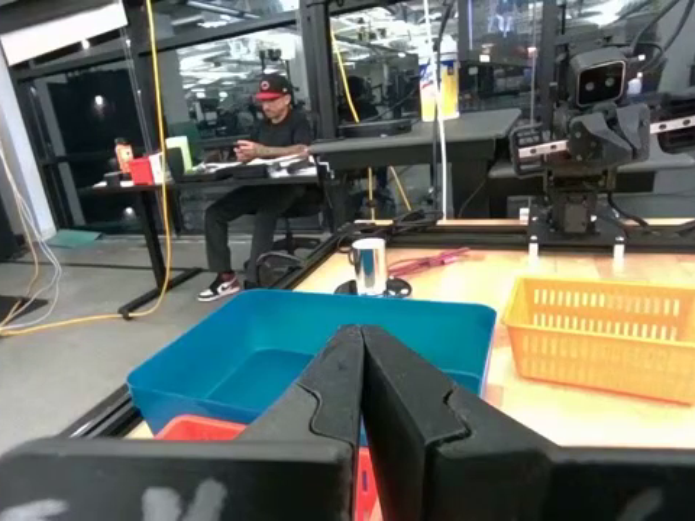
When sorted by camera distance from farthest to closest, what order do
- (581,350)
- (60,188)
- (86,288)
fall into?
1. (60,188)
2. (86,288)
3. (581,350)

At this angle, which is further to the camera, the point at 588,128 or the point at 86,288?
the point at 86,288

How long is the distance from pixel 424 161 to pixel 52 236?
4297 millimetres

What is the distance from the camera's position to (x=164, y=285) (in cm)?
292.1

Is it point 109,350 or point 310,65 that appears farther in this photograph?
point 109,350

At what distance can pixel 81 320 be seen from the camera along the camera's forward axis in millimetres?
2665

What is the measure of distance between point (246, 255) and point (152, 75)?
1536mm

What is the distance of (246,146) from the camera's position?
274.1cm

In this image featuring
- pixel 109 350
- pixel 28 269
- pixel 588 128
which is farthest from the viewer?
pixel 28 269

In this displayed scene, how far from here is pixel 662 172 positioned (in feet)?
3.22

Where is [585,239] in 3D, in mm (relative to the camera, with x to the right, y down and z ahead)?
(332, -29, 687)

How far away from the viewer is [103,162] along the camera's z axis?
12.902 feet

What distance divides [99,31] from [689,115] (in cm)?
417.6

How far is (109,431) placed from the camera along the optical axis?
0.36m

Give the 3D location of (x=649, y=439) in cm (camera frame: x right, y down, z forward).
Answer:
(20.8, 12.4, 34.0)

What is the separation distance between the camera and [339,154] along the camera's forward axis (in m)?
1.15

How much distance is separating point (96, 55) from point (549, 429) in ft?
14.09

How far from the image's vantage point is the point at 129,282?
10.487 ft

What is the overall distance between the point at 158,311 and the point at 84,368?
621 millimetres

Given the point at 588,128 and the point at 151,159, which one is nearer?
the point at 588,128

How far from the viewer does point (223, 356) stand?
44.7cm

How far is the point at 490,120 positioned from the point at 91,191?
2.23 meters

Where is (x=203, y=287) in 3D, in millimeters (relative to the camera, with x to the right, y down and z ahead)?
(-955, 177, 3020)
